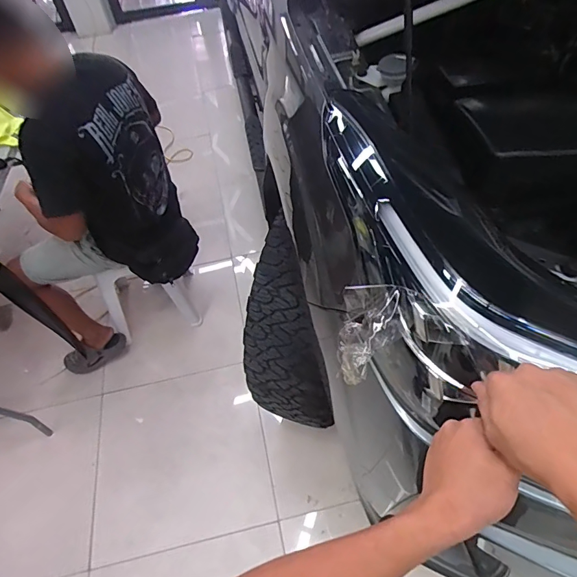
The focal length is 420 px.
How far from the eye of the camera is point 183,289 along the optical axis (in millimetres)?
1909

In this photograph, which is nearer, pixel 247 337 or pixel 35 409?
pixel 247 337

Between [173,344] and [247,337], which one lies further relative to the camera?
[173,344]

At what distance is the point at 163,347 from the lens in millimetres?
1793

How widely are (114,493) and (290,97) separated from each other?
144.3 cm

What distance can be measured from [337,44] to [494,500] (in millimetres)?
817

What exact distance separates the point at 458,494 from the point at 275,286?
724mm

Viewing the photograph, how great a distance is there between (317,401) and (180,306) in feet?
3.134

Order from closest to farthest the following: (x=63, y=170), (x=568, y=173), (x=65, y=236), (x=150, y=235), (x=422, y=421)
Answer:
1. (x=422, y=421)
2. (x=568, y=173)
3. (x=63, y=170)
4. (x=65, y=236)
5. (x=150, y=235)

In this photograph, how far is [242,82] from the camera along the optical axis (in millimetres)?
2297

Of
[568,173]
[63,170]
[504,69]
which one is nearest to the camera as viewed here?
[568,173]

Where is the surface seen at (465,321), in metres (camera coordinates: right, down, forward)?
(0.209, 0.039, 0.494)

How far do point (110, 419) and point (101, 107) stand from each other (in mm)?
1113

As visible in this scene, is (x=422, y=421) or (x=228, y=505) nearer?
(x=422, y=421)

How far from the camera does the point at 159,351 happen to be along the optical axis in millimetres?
1785

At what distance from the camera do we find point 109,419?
160.2 centimetres

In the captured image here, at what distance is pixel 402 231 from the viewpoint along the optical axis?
0.537 meters

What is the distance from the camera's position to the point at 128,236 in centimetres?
130.9

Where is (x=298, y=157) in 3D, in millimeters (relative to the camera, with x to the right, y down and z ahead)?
(18, -238, 758)

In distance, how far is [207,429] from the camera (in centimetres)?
157.3

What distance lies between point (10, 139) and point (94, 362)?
87.4 cm

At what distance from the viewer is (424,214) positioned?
0.528m

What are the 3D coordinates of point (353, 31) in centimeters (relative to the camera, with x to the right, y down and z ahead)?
(13.2, -52.7, 86.0)
